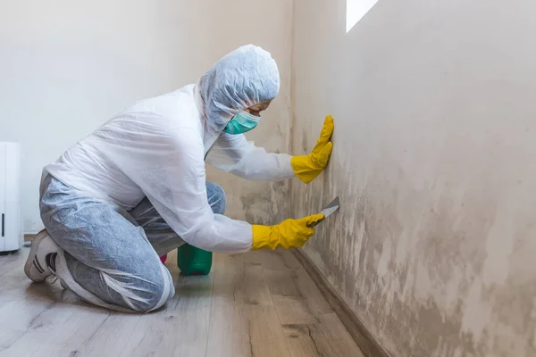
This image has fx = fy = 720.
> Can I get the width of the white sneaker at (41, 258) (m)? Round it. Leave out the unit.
0.09
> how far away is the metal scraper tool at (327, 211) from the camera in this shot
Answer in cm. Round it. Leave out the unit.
224
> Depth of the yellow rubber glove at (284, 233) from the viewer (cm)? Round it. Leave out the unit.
221
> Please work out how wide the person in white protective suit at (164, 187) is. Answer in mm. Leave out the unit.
531
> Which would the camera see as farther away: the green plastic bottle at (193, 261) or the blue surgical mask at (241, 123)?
green plastic bottle
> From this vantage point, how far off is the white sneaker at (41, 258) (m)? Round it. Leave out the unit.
2.32
